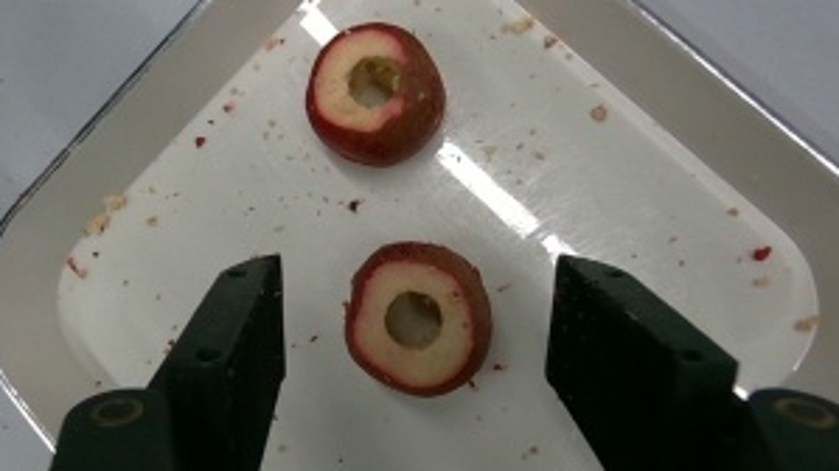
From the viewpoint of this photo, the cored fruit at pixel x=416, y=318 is 11.8 cm away.
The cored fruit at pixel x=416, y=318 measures 2.7 cm across.
